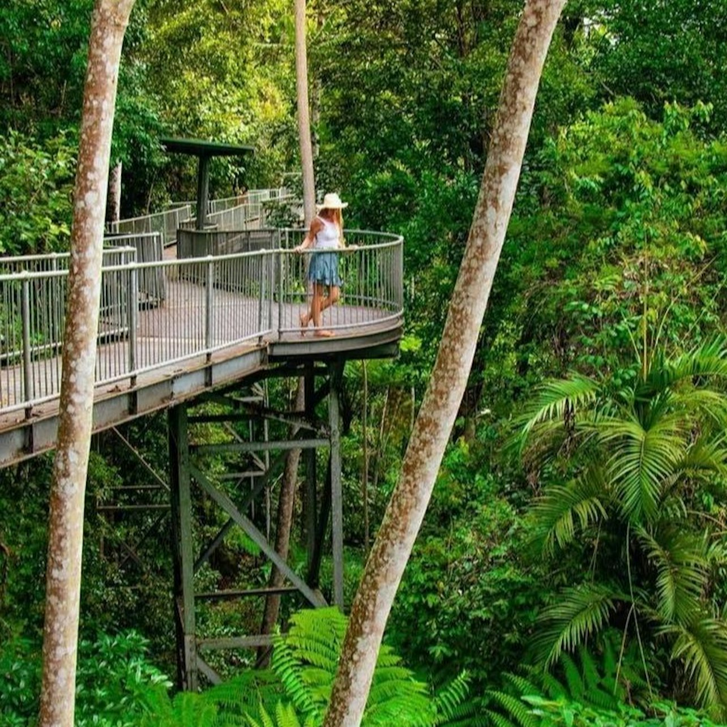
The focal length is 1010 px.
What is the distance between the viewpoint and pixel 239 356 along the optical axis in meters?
10.5

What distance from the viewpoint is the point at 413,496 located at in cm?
633

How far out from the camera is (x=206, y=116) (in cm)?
2755

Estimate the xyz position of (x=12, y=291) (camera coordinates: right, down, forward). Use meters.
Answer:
(-2.57, -0.53, 7.38)

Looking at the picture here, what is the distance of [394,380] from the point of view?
66.7 ft

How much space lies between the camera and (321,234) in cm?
1154

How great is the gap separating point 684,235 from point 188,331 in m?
5.52

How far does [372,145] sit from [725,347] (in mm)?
8463

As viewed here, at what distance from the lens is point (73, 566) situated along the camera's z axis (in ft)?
19.8

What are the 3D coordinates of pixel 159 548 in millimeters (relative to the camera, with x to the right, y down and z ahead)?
(-3810, 3462, 18812)

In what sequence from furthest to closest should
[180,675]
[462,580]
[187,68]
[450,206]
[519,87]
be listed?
[187,68] > [450,206] > [180,675] > [462,580] > [519,87]

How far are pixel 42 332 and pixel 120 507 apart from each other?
8.76 metres

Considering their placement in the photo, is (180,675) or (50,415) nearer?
(50,415)

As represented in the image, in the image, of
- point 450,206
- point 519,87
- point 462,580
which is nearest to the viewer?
point 519,87

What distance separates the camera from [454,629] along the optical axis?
1069 cm

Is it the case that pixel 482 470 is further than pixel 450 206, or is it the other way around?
pixel 450 206

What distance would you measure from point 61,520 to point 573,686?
5.22 metres

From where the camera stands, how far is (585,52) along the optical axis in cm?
1761

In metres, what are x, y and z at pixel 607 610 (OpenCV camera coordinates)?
(2.30, 2.32, 9.50)

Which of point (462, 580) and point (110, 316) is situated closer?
point (110, 316)

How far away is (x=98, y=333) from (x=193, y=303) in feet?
6.84

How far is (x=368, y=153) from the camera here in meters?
17.7

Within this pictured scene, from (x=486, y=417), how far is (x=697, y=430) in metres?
7.57
